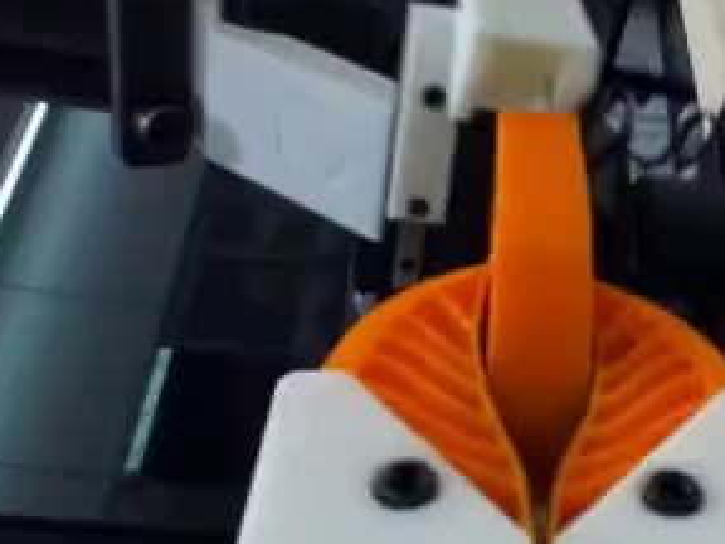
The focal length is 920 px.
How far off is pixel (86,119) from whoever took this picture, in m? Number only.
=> 3.59
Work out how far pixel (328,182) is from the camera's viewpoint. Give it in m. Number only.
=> 0.34
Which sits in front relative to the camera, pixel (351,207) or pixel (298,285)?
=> pixel (351,207)
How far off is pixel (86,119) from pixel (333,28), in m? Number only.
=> 3.41
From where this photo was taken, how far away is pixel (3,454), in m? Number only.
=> 2.97
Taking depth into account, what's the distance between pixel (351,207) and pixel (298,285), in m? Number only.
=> 3.01
